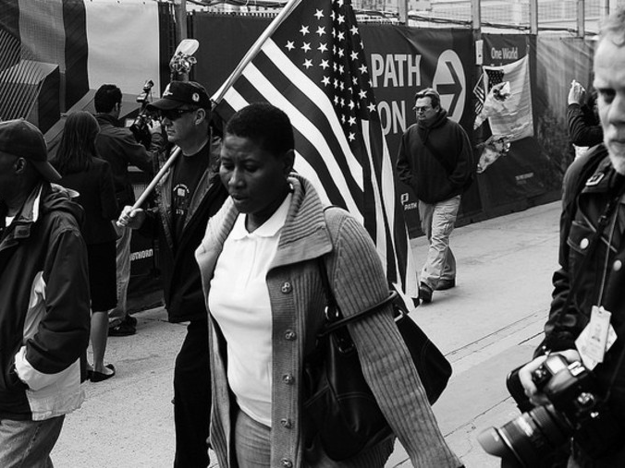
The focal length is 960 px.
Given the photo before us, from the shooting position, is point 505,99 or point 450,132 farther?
point 505,99

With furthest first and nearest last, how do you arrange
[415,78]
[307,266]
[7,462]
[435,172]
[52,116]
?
[415,78] → [435,172] → [52,116] → [7,462] → [307,266]

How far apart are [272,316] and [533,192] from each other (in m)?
12.9

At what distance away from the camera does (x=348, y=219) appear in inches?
113

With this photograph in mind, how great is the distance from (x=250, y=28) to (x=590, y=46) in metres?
9.63

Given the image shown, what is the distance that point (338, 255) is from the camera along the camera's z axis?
2778 millimetres

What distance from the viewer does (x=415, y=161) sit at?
923cm

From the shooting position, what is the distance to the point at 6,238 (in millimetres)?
3633

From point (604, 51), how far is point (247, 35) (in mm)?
7407

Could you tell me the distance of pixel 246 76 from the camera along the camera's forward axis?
4.79m

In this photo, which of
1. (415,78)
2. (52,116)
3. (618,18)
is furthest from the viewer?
(415,78)

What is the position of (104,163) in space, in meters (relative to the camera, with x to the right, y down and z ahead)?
(-1.52, -0.51, 6.96)

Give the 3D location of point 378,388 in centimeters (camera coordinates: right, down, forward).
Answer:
(19, 43, 269)

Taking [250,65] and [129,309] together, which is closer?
[250,65]

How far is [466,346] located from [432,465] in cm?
474

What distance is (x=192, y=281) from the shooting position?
4327mm

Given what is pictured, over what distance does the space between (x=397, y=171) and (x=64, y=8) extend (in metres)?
3.93

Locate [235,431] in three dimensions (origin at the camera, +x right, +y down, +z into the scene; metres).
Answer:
(-0.24, 0.63, 3.02)

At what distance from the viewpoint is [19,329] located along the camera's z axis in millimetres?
3563

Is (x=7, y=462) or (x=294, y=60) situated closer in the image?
(x=7, y=462)

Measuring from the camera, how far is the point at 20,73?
7.47 m

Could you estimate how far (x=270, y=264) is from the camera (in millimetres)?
2813

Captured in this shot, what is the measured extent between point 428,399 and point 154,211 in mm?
2272
